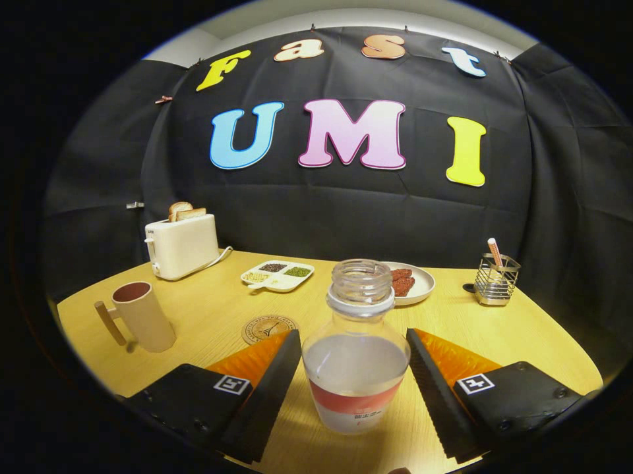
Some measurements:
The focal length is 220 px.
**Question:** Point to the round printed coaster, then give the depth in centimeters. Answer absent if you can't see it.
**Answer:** [267, 326], 28.6 cm

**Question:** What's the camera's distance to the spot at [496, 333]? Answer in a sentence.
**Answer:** Its depth is about 22.6 cm.

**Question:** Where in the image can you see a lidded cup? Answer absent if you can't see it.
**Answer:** absent

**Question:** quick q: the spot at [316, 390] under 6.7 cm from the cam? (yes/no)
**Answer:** no

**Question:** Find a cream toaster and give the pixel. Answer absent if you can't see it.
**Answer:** [182, 244]

